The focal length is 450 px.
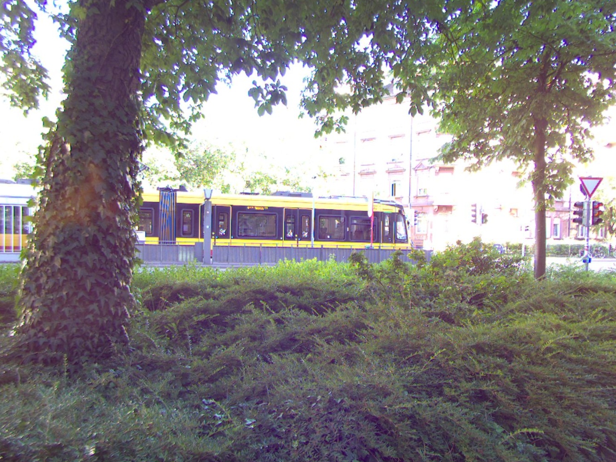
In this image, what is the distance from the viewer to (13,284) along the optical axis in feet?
10.2

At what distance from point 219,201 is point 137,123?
17.7 m

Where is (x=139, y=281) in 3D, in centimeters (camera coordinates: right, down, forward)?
(-260, 74, 676)

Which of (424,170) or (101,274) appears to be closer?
(101,274)

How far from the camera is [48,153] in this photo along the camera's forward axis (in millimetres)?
3263

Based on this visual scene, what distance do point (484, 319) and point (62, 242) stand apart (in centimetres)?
424

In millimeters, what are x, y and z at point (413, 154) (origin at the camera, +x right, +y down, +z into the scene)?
(10793, -7547, 47331)

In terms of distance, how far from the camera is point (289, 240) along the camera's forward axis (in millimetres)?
22563

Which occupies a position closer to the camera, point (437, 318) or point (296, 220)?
point (437, 318)

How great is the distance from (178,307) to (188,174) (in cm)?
3388

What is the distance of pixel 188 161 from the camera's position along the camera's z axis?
36.2 metres

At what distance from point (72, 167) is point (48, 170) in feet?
0.73

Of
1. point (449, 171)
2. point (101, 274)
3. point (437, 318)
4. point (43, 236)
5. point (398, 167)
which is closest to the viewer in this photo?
point (43, 236)

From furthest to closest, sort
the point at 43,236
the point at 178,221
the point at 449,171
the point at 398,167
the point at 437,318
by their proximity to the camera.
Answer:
the point at 398,167, the point at 449,171, the point at 178,221, the point at 437,318, the point at 43,236

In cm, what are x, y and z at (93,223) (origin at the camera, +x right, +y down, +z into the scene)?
(-160, -6, 327)

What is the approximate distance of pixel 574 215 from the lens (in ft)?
55.2

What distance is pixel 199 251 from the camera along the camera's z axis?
19223 millimetres

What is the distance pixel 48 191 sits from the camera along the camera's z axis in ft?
10.5

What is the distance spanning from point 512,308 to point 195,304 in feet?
12.7

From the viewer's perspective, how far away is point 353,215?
26223 millimetres

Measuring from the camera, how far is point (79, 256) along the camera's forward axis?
319 centimetres

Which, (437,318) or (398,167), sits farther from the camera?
(398,167)

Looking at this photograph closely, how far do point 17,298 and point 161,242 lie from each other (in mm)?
16260
